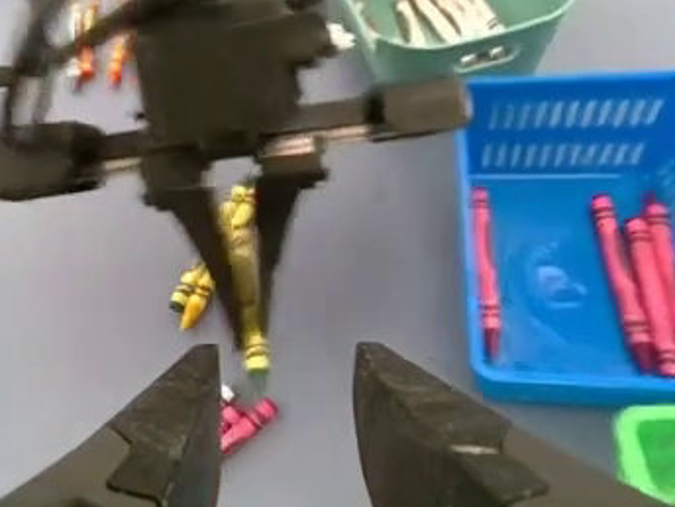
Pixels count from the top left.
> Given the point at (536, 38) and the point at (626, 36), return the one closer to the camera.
The point at (536, 38) is closer.
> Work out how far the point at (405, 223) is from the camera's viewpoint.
Around 34.3cm.
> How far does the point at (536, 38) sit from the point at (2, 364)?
Looks like 31.9cm.
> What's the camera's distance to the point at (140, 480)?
5.9cm, roughly.
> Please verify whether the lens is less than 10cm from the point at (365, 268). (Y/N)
N.
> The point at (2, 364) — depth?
It's about 30.5cm away.
